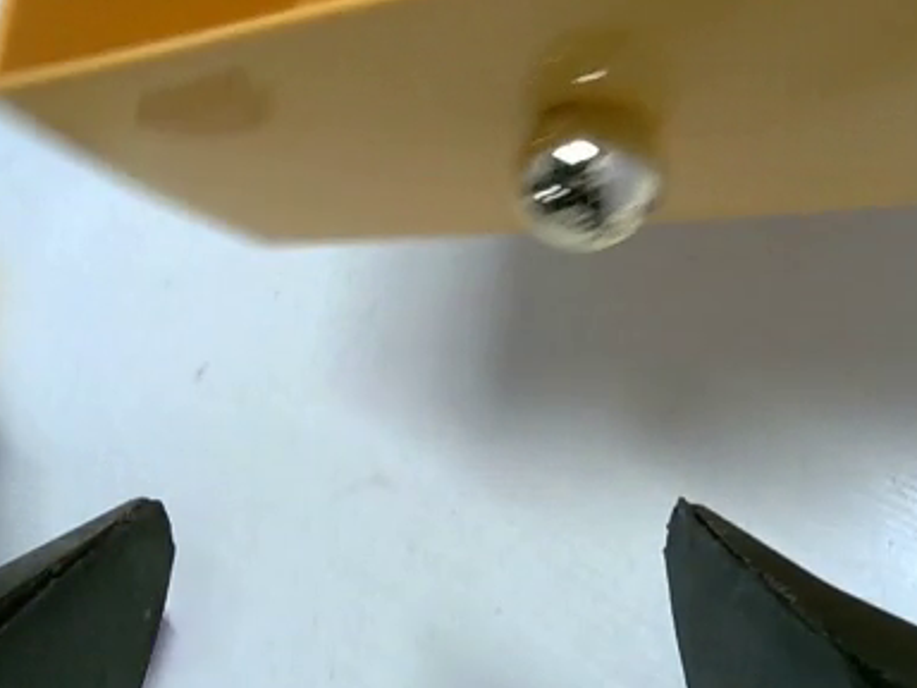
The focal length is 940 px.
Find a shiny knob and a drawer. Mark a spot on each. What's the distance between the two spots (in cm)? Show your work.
Shiny knob: at (591, 180), depth ≈ 13.8 cm
Drawer: at (581, 37), depth ≈ 12.5 cm
Gap across the image ≈ 1.6 cm
Depth gap = 13.8 - 12.5 = 1.3 cm
Distance = sqrt(gap across the image^2 + depth gap^2) = sqrt(1.6^2 + 1.3^2) = 2.1 cm
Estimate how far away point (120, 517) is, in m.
0.132
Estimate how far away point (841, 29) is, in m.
0.116
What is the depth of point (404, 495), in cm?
31.4
